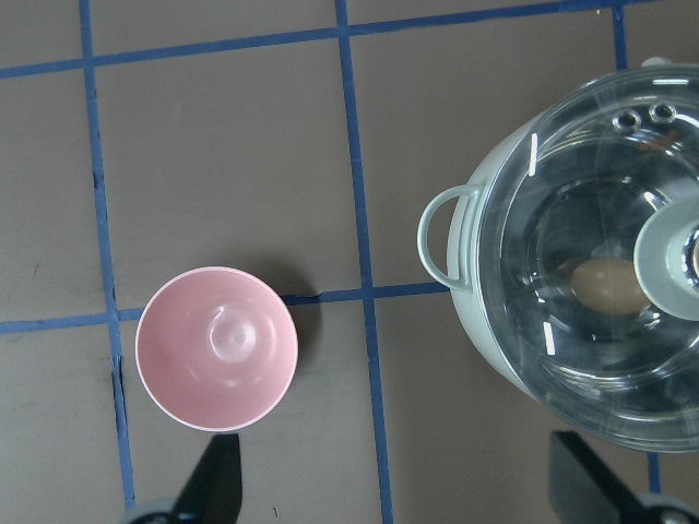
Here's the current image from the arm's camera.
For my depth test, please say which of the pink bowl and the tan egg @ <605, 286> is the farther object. pink bowl
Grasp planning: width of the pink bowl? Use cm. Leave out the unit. 13.4
